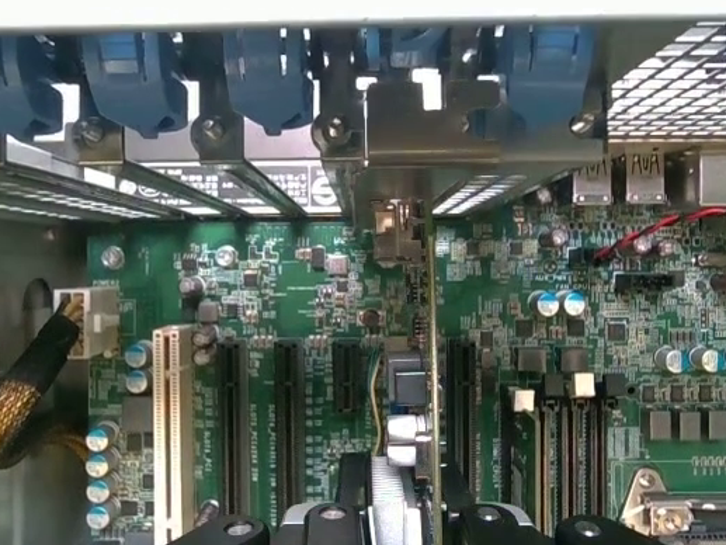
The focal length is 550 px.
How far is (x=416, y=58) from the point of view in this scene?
8.6cm

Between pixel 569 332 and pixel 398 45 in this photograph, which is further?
pixel 569 332

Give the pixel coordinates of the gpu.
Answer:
(409, 395)

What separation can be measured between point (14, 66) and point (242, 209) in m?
0.105

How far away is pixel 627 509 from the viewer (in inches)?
7.85

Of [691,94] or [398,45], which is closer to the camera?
[398,45]

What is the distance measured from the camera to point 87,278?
7.90 inches

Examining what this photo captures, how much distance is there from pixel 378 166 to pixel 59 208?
0.106 m

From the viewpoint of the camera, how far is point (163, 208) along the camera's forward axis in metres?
0.171

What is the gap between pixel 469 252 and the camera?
200mm

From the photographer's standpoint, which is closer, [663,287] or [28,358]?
[28,358]

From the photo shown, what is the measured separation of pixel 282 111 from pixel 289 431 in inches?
5.67

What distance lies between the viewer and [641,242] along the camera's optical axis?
18.9cm

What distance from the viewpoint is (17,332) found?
0.568ft

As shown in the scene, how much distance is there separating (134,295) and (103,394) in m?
0.038

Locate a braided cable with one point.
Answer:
[16,389]

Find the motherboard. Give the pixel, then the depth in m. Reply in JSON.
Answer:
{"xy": [260, 287], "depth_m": 0.200}

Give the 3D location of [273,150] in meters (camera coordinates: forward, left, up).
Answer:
(0.095, 0.015, 0.021)

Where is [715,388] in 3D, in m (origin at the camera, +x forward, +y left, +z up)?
(0.200, -0.128, -0.042)

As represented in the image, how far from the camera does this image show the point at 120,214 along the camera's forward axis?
172 millimetres
